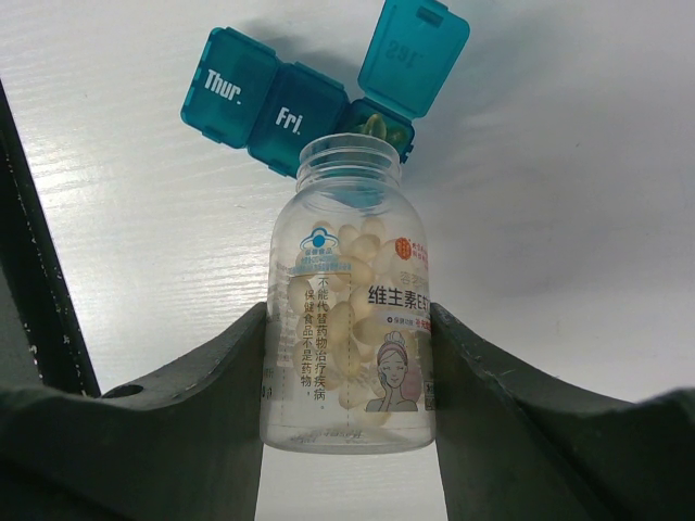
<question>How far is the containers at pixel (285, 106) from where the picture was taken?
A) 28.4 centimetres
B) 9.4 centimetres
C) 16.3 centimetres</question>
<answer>C</answer>
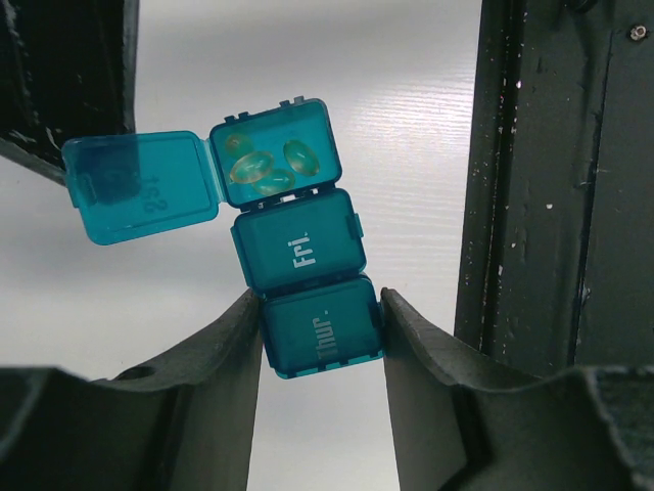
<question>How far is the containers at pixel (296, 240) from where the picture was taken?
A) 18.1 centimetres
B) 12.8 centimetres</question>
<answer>B</answer>
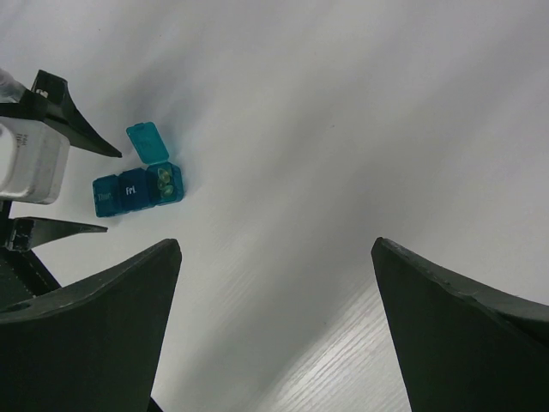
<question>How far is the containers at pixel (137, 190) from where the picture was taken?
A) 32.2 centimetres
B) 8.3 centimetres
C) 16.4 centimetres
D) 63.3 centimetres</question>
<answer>A</answer>
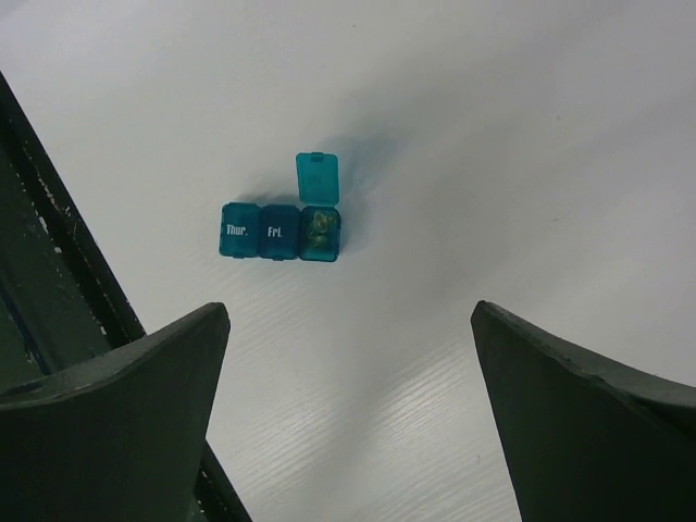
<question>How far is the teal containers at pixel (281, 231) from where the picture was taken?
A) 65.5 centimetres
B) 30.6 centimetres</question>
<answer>B</answer>
